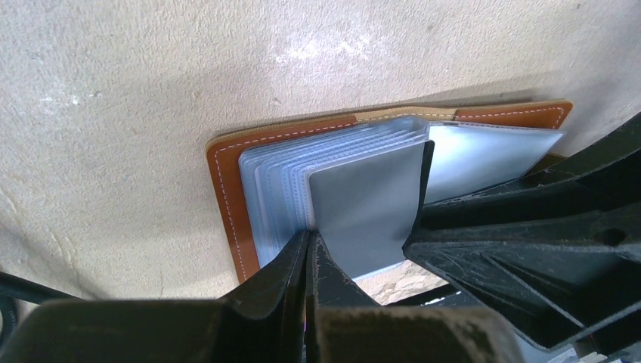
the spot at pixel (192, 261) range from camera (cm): 15.4
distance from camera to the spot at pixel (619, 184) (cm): 13.7
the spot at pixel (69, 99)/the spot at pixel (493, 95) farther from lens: spot at pixel (493, 95)
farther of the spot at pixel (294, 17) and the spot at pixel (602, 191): spot at pixel (602, 191)
